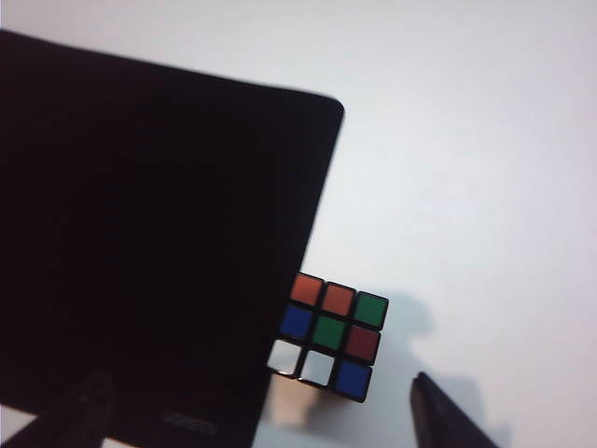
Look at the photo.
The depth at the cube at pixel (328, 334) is 23.7 centimetres.
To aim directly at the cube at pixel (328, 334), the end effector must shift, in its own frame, down.
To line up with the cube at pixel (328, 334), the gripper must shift right.
